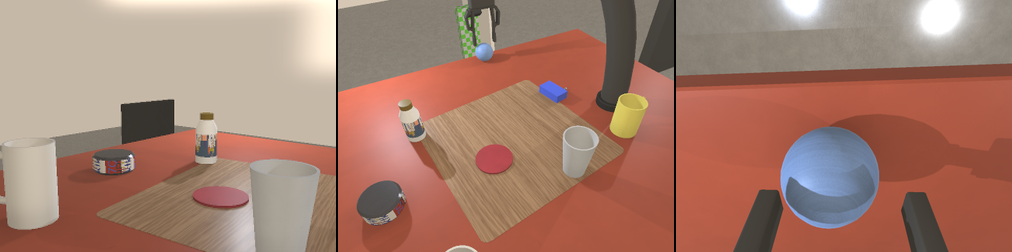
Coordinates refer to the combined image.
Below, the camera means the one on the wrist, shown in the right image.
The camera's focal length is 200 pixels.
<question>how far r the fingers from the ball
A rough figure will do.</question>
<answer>15 millimeters</answer>
